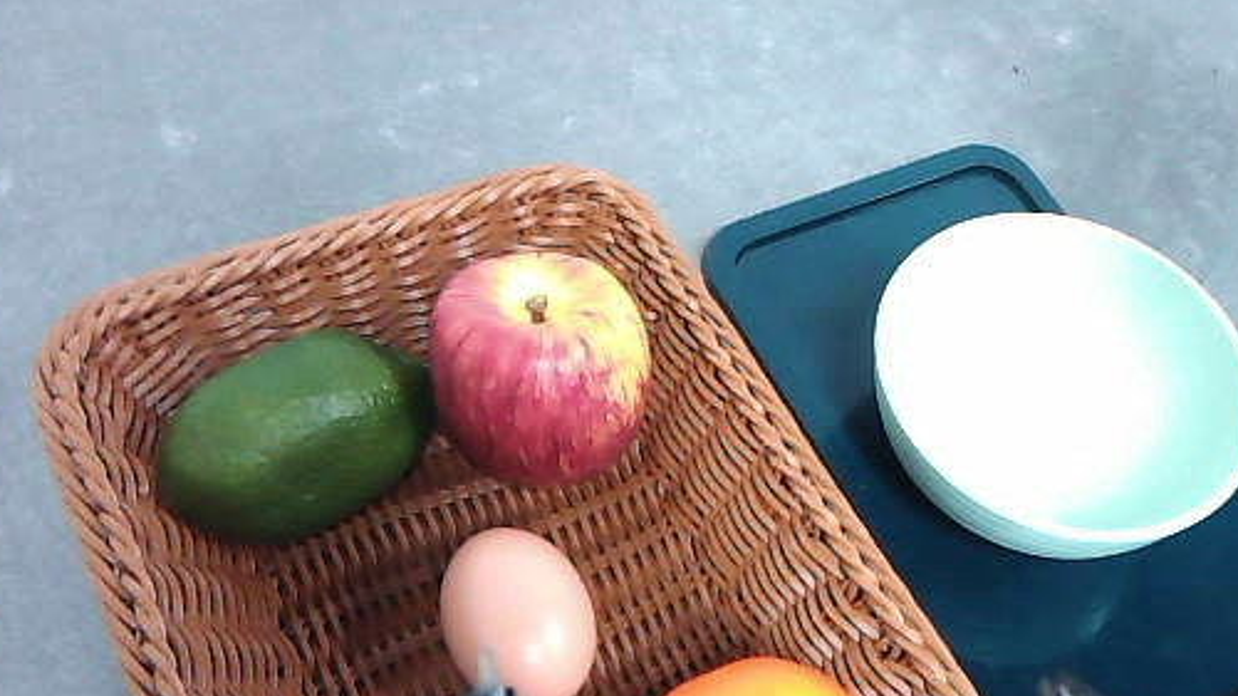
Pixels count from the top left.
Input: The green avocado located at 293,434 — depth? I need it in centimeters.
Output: It's roughly 33.6 centimeters from the lens.
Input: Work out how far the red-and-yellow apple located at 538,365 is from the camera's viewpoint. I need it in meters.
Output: I'd estimate 0.339 meters.
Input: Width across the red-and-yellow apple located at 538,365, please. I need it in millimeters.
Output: About 68 millimeters.
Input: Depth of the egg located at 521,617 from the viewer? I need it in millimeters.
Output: Close to 327 millimeters.
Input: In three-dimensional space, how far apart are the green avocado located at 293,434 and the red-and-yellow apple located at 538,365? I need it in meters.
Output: My estimate is 0.075 meters.
